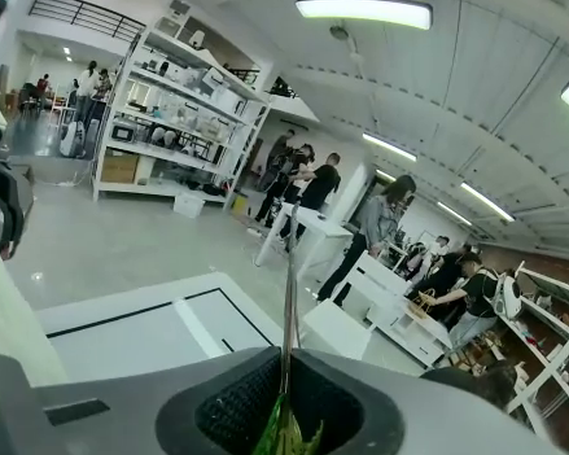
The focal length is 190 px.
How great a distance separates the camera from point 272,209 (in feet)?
11.348

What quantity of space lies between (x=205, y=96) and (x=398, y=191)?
96.09 inches

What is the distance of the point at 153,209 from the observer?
2250 mm

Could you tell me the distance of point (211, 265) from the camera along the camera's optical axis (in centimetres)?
184.0

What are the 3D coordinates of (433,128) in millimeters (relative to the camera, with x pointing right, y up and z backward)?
(2450, 1716, -2672)

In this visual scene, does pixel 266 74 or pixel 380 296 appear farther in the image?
pixel 266 74

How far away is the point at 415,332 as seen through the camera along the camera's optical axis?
1788 mm

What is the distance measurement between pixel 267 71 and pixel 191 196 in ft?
8.349

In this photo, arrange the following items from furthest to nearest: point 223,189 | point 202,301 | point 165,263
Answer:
point 223,189 > point 165,263 > point 202,301

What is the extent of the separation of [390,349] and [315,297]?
1.061 meters

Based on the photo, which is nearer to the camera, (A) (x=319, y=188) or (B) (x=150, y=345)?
(B) (x=150, y=345)

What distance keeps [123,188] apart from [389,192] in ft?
9.518

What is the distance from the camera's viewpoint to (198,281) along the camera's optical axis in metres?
0.391

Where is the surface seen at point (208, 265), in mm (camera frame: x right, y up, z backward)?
(-750, -356, -1812)

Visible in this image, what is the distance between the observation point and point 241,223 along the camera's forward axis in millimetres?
3193

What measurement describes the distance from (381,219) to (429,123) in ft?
7.883

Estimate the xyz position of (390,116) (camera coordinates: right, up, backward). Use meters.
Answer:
(1.936, 2.112, -3.179)

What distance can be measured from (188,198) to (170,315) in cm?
248.1

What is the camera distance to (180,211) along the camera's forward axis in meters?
2.474

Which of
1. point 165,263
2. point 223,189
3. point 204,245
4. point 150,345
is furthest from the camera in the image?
point 223,189

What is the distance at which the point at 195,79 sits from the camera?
2054mm

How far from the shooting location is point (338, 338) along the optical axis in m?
0.959
